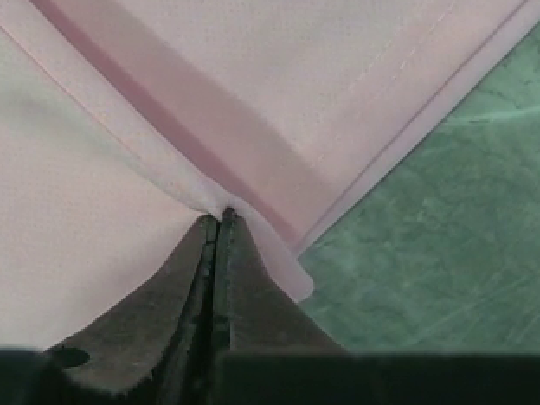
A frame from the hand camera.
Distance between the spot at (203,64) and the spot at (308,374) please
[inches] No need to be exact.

6

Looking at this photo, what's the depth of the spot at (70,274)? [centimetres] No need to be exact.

18

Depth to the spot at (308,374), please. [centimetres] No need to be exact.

3

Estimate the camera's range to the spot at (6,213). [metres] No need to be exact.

0.18

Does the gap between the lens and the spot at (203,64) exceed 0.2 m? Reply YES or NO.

NO

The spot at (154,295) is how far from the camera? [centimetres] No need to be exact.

10

